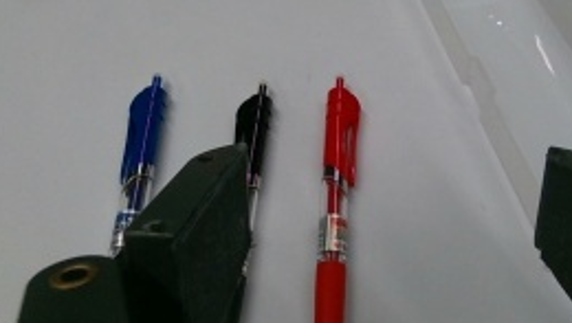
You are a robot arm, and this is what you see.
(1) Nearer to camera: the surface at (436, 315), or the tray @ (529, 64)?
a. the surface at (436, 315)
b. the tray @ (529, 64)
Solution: a
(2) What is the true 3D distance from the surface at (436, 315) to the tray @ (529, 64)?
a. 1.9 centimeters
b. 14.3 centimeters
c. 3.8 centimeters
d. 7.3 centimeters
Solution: b
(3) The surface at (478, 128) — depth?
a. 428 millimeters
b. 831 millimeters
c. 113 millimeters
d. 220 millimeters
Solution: d
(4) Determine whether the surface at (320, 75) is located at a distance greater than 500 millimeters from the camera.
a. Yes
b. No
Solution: b
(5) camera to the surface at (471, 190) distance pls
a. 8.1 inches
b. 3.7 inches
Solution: a
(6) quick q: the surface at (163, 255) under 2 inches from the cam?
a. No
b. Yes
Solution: a
